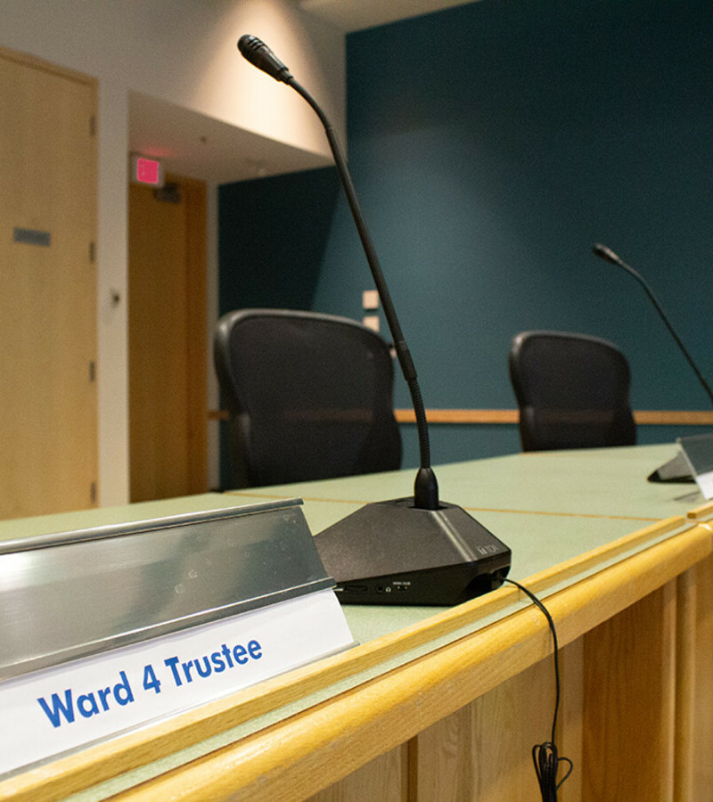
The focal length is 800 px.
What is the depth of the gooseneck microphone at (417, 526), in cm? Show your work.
Edges: (238, 39), (475, 599)
True size across the view ≈ 41.6 cm
Size in pixels = √((475 − 238)² + (599 − 39)²) = 608 px
Distance from the camera = focal length × true size ÷ size in pixels = 800 × 41.6 ÷ 608 = 54.7 cm
